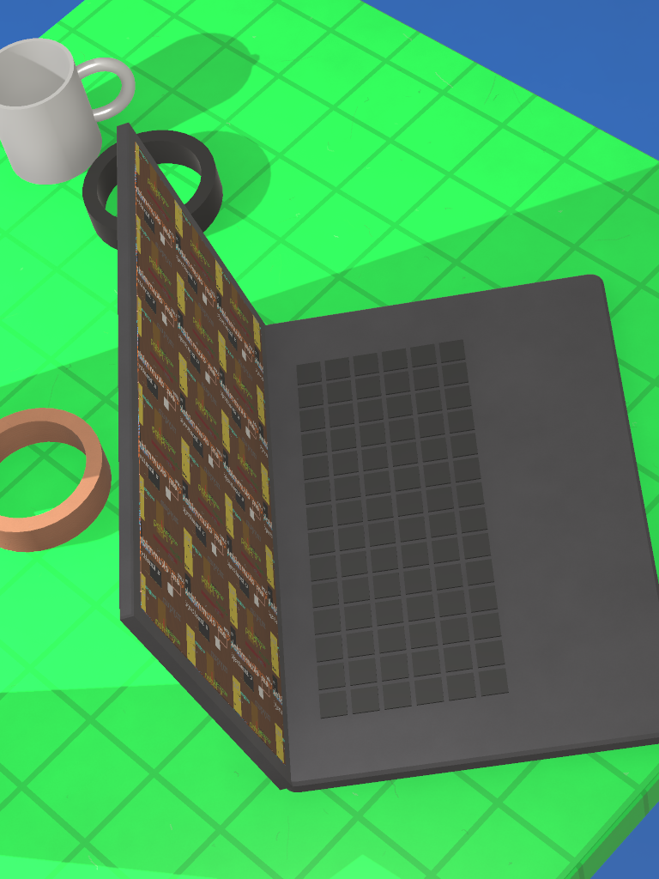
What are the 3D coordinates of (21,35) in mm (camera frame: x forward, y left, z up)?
(2648, 384, 505)

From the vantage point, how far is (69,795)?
1.254 m

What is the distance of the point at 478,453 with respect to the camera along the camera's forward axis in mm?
1332

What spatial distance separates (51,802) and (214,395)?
0.260 meters

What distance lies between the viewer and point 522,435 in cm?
133.4

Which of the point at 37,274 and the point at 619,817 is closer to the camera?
the point at 619,817

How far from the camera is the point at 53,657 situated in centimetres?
131.1

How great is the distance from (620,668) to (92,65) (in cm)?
59.5

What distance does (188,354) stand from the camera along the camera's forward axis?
1.250 metres

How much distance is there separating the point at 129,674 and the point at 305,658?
0.113 metres

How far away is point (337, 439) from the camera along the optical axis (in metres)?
1.355

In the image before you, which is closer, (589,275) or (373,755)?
(373,755)

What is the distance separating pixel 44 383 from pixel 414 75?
360mm

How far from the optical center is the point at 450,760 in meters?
1.212

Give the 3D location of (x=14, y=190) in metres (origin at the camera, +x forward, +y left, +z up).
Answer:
(1.550, 0.231, 0.182)

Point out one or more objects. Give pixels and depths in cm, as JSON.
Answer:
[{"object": "laptop", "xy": [378, 515], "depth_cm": 131.6}]

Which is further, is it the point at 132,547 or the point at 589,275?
the point at 589,275

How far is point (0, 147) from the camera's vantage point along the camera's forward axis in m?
1.579
